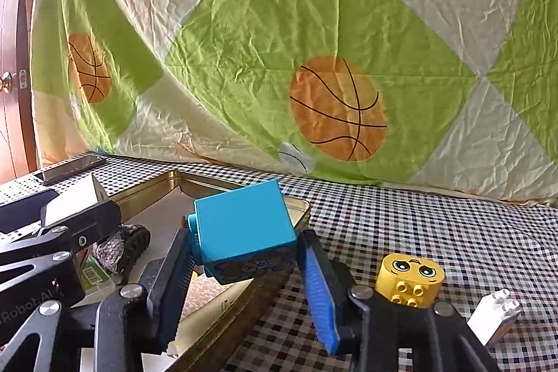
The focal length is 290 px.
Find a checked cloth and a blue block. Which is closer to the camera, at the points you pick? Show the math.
Checked cloth: at (450, 229), depth ≈ 31.1 cm
Blue block: at (244, 229), depth ≈ 11.1 cm
Depths: 11.1 < 31.1
Closer: blue block
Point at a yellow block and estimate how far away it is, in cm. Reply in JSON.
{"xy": [411, 277], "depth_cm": 19.8}
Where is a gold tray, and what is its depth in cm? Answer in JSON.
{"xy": [227, 326], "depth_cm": 15.4}
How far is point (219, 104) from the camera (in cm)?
48.7
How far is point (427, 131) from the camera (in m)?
0.374
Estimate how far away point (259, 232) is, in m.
0.109
